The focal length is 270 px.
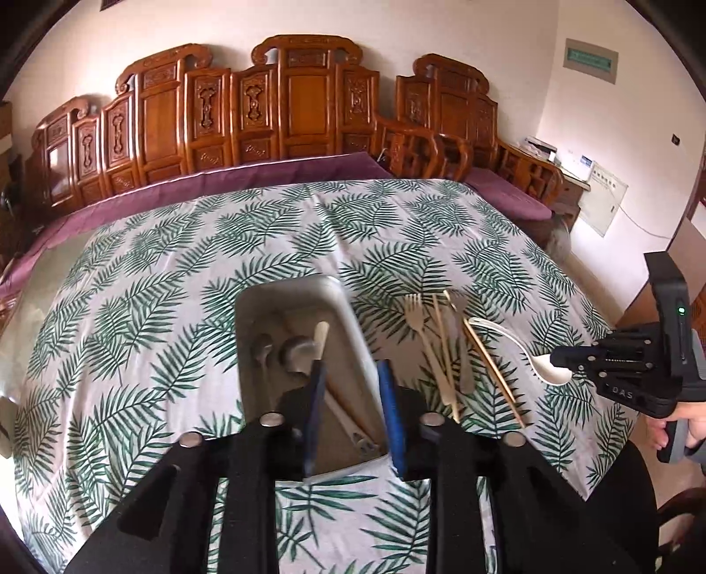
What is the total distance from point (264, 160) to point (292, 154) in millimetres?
132

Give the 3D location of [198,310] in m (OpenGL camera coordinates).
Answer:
(-0.208, -0.013, -0.325)

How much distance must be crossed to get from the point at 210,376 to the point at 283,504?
156 mm

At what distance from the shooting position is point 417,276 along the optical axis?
412 millimetres

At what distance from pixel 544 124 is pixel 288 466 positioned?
2375 mm

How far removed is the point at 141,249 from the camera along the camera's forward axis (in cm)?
40.9

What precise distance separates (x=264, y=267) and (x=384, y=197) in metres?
0.353

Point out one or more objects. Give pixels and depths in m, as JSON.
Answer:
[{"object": "cream spoon", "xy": [321, 331], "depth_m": 0.307}, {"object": "tray", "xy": [354, 335], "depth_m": 0.286}]

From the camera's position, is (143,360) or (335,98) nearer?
(143,360)

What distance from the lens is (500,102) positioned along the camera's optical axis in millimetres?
1208

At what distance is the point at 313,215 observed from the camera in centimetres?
51.5

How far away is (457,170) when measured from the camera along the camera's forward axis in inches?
32.85

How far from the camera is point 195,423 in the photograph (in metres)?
0.223

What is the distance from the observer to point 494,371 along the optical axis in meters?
0.299

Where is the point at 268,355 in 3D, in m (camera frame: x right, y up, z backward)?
(-0.094, -0.061, -0.287)

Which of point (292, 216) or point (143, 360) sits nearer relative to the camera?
point (143, 360)

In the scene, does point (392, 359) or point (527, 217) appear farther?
point (527, 217)

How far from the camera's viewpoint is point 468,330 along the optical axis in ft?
1.123
